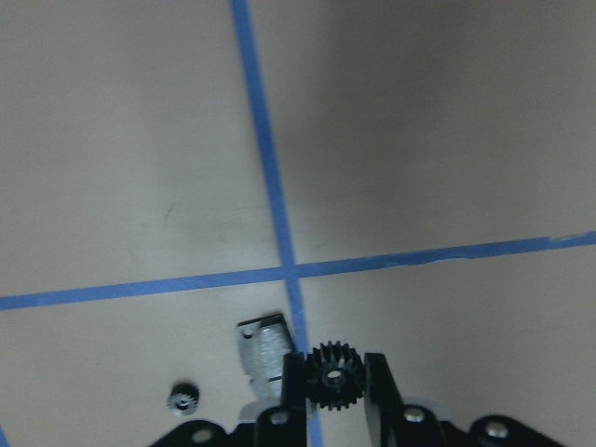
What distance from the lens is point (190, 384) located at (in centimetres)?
34.9

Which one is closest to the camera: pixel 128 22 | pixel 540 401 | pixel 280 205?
pixel 128 22

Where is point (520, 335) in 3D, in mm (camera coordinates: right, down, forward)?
(168, 88, 342)

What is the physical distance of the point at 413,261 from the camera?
1.030 feet

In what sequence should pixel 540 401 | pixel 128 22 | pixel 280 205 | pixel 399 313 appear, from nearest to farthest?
pixel 128 22, pixel 280 205, pixel 399 313, pixel 540 401

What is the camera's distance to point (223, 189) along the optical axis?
0.291 metres

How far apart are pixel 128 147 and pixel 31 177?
67mm

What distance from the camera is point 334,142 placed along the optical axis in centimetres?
28.1

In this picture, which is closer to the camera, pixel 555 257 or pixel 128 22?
pixel 128 22

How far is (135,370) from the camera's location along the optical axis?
1.123 feet

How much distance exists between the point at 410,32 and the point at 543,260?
0.189 meters

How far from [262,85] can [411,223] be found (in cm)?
13.6

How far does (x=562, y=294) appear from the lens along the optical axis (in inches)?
12.95

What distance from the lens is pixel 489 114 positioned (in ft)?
0.909

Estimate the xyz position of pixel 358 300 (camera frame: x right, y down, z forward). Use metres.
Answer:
(0.039, 0.057, 0.324)

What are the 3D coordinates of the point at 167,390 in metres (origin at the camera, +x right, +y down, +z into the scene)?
(-0.112, 0.134, 0.351)

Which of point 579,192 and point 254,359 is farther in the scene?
point 254,359

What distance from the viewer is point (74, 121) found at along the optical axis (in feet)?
0.885

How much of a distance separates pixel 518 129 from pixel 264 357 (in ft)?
0.797

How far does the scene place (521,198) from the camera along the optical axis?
0.982 ft

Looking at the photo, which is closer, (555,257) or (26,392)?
(555,257)

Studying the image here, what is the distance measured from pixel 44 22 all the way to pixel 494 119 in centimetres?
27.7

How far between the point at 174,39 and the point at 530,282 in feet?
0.970
